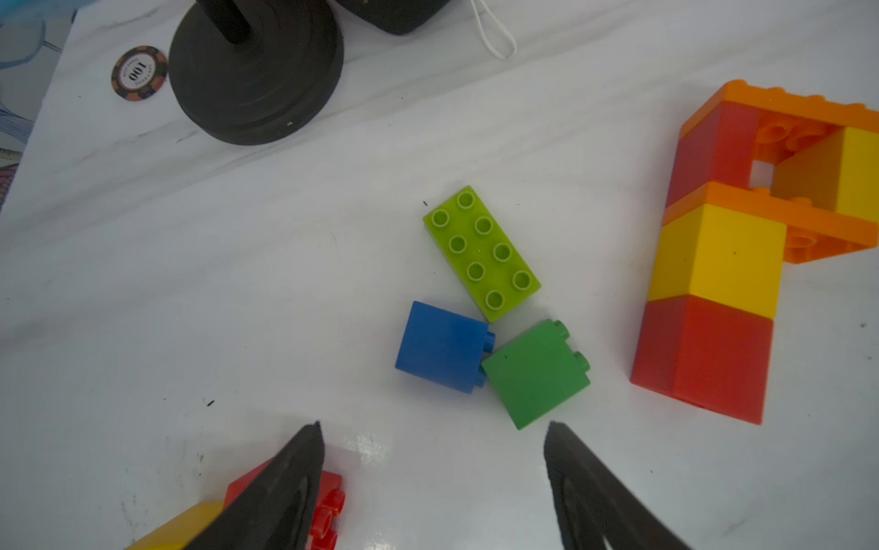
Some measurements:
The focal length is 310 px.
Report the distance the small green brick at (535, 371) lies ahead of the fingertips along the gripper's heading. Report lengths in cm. 4.3
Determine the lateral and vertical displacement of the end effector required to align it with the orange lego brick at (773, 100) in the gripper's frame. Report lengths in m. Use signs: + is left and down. (-0.150, -0.089)
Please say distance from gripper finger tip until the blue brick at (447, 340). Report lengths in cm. 5.4
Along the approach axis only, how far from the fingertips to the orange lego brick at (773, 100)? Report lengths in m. 0.091
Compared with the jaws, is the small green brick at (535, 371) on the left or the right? right
